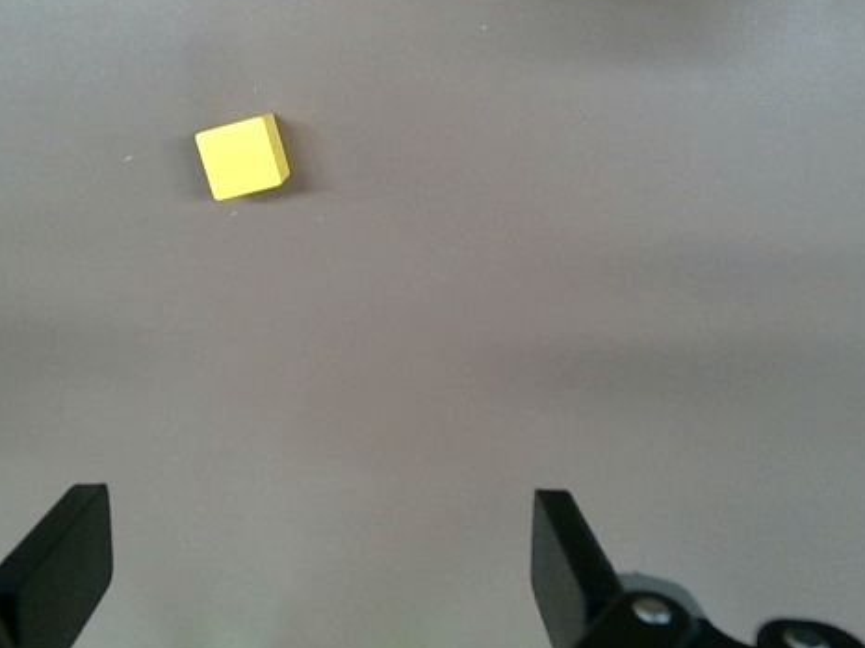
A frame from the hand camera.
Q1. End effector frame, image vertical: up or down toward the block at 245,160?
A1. Up

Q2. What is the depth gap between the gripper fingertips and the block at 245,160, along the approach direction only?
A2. 34.4 cm

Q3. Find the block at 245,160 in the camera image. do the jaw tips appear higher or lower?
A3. Lower

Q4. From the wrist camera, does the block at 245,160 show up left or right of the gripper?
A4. Left

